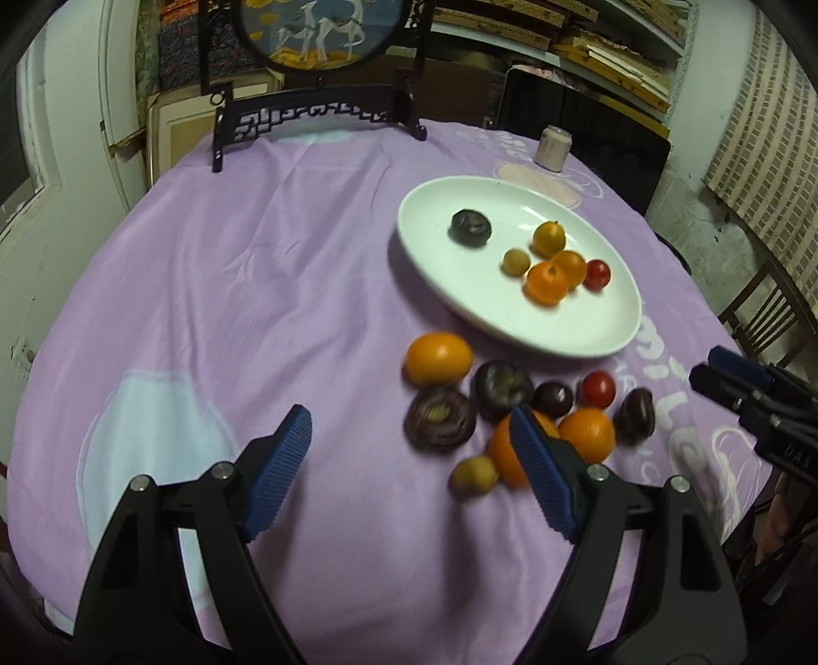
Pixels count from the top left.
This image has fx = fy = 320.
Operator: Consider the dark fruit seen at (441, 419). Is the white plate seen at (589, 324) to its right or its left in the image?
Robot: right
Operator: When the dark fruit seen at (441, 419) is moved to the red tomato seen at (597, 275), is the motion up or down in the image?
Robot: up
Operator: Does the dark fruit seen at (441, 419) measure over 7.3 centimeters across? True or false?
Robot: false
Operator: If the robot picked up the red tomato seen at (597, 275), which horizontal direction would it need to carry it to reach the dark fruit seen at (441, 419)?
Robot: left
